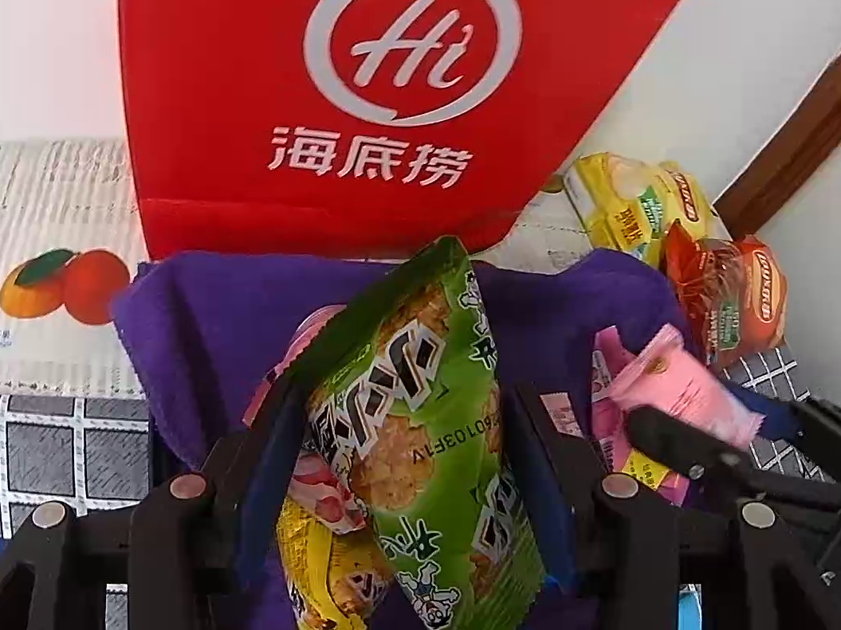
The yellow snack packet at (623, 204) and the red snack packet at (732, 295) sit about 11.9 centimeters from each other.
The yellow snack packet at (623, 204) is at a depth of 36.0 centimeters.
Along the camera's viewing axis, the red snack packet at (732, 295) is 32.7 centimeters out.
